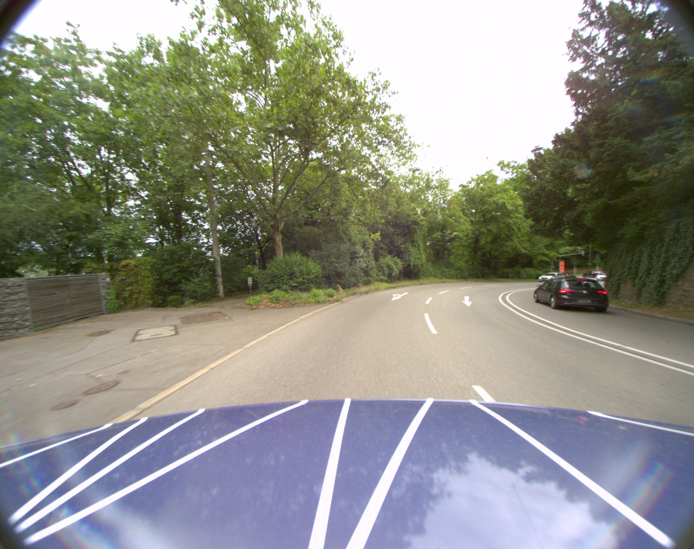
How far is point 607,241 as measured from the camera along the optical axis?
14875 mm

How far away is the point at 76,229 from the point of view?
421 inches

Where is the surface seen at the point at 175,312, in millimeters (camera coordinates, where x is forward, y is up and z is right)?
(10357, -1514, -7336)

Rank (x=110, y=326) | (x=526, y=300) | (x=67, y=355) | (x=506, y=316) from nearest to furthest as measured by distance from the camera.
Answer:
(x=67, y=355) → (x=110, y=326) → (x=506, y=316) → (x=526, y=300)

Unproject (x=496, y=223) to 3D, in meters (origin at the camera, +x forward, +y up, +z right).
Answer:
(32.17, 7.08, 19.53)

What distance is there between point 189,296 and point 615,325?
17686 millimetres

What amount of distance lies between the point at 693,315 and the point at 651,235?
3.83 meters

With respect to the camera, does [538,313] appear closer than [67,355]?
No

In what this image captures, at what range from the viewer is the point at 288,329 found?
717 centimetres

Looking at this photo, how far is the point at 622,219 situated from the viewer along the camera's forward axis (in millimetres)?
11694

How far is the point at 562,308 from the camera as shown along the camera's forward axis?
10198mm

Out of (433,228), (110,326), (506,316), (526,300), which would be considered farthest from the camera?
(433,228)

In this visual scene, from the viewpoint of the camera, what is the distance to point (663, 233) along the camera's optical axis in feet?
32.8

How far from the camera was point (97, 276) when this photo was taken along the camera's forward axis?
1072 cm

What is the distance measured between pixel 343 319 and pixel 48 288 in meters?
9.50

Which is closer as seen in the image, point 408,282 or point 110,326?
point 110,326

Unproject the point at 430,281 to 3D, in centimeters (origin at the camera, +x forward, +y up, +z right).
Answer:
(2761, -45, 928)

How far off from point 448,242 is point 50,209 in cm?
3405

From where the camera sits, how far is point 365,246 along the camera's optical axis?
65.8 feet

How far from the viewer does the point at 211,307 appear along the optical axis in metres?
11.9

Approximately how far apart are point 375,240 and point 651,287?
16.0m

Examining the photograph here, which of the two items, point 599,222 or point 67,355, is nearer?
point 67,355

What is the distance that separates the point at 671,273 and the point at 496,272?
102 feet
